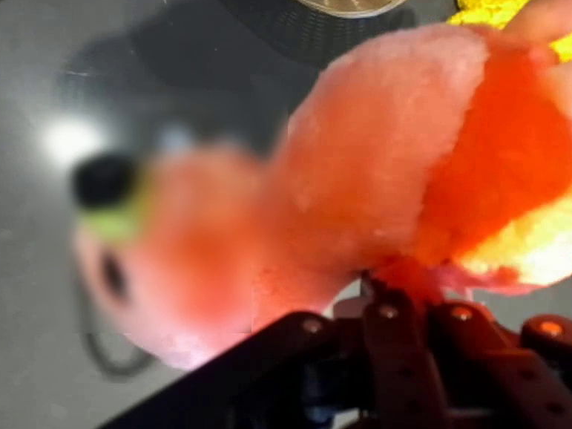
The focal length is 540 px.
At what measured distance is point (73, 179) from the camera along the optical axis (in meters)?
0.533

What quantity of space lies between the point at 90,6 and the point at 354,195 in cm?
48.7

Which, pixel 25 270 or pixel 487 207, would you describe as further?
pixel 25 270

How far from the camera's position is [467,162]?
5.44 inches

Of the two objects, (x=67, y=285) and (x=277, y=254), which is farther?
(x=67, y=285)

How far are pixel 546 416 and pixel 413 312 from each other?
46mm

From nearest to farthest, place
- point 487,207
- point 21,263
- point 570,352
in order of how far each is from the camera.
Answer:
point 570,352 → point 487,207 → point 21,263

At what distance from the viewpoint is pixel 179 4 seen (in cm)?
54.8

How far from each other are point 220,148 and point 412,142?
422mm

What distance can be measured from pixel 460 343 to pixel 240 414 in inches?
1.95

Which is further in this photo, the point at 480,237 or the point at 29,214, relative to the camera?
the point at 29,214

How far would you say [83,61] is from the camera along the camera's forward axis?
1.762 ft

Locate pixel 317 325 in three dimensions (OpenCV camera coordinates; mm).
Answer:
(7, 24, 118)

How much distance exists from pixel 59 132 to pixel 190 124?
124 millimetres

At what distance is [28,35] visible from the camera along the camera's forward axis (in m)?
0.533

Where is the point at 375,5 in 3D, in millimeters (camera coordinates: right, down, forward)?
(87, -203, 534)

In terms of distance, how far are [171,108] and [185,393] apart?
0.477m

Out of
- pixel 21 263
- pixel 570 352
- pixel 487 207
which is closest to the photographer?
pixel 570 352

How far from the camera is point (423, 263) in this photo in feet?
0.479

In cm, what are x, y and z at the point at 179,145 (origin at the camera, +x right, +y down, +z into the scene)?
(-10.4, -6.7, 54.2)

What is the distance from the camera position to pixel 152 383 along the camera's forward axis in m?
0.534

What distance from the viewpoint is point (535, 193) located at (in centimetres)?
13.2

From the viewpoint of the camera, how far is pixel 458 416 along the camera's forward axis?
94 mm
